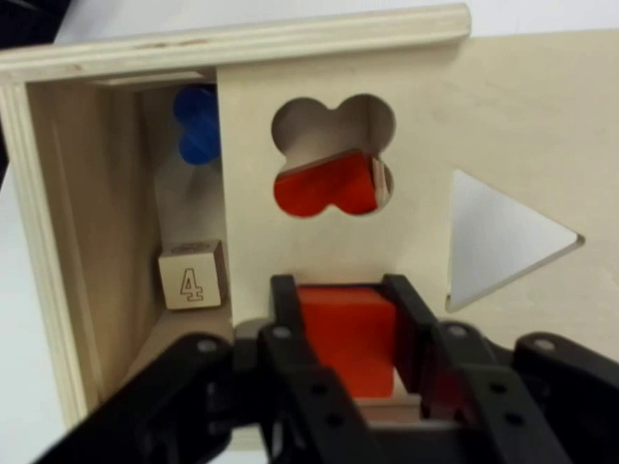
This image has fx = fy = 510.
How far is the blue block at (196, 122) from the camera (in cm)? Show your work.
True size ≈ 3.7 cm
Opposite edges: (193, 86), (200, 165)
Apparent size = sqrt((200 - 193)^2 + (165 - 86)^2) = 79 px
Distance = focal length * true size / apparent size = 510 * 3.7 / 79 = 23.9 cm
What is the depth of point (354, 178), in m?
0.252
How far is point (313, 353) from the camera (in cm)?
11.6
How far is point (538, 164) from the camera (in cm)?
16.3
